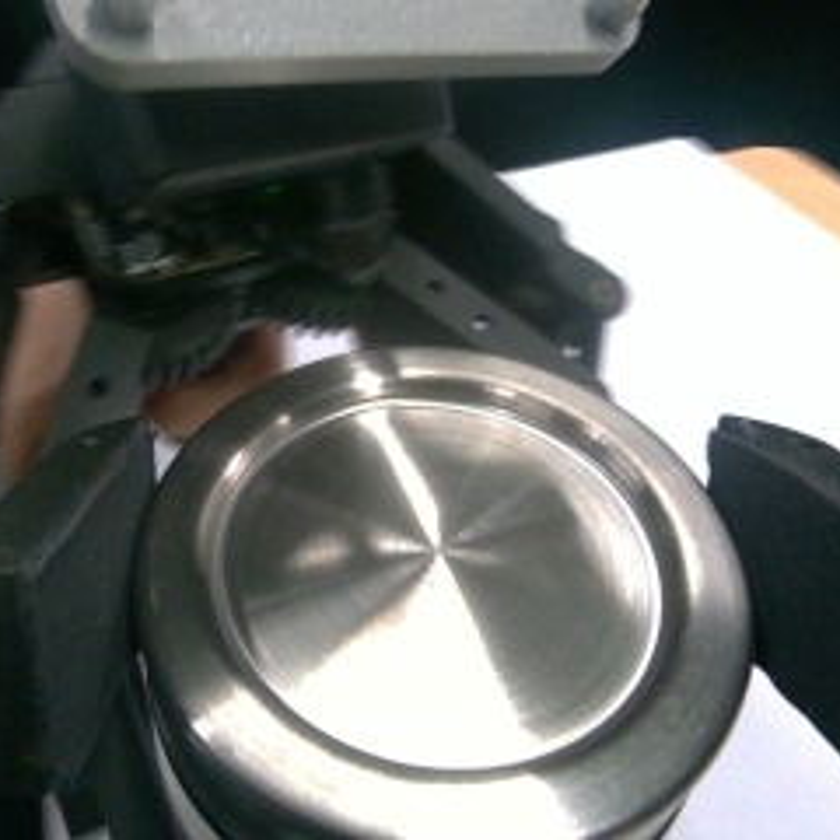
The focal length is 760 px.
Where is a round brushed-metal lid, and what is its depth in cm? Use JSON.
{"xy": [442, 621], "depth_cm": 7.6}
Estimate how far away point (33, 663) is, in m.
0.062
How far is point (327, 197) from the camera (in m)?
0.117
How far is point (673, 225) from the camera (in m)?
0.502
